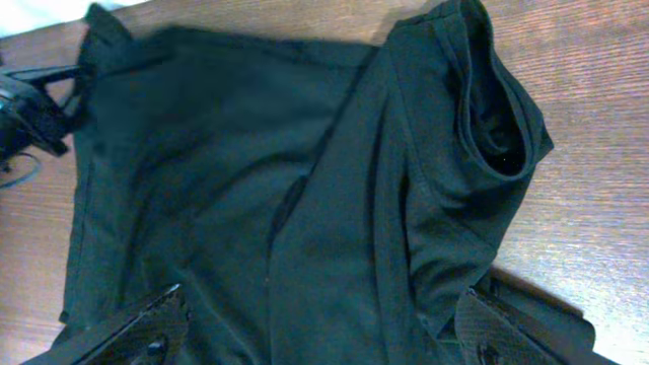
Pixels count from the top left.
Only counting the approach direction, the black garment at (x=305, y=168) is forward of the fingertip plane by 21.2 centimeters.
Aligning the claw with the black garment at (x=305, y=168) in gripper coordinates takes 1.6 centimeters left and 4.5 centimeters down.
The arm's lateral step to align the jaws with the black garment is 1.6 centimeters left.
